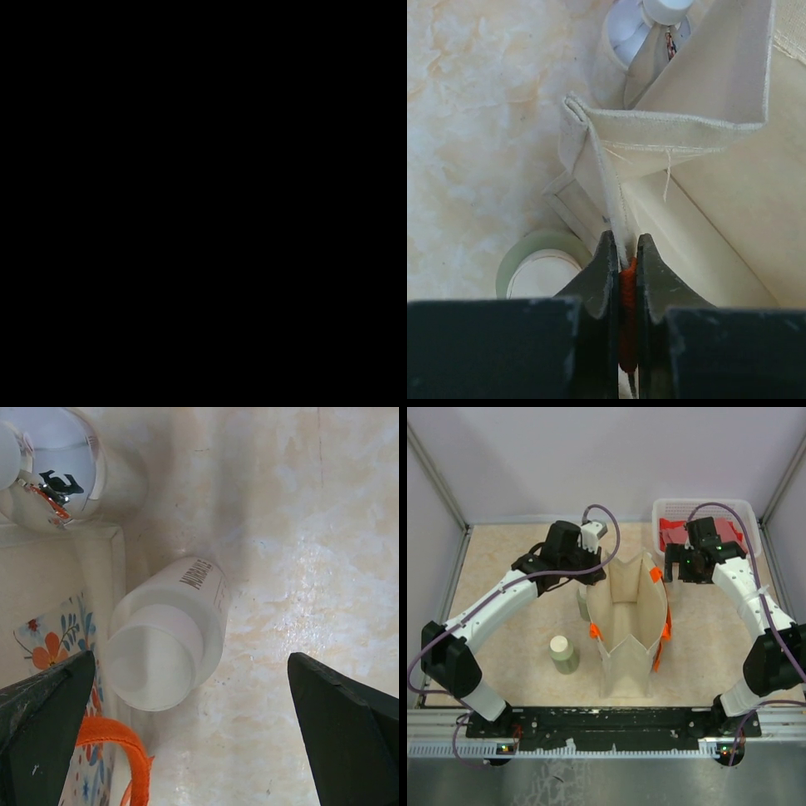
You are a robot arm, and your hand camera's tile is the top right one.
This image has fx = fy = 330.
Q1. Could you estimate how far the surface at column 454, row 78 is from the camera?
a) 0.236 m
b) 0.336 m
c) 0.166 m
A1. b) 0.336 m

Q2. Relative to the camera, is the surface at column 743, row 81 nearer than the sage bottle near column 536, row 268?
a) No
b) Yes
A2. b) Yes

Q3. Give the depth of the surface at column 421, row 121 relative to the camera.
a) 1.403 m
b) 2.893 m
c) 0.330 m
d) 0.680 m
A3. c) 0.330 m

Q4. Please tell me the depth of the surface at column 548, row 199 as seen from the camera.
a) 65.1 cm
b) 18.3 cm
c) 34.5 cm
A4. c) 34.5 cm

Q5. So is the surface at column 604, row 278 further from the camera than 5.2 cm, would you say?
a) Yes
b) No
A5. a) Yes

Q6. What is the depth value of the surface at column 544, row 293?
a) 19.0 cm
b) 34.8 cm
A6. a) 19.0 cm

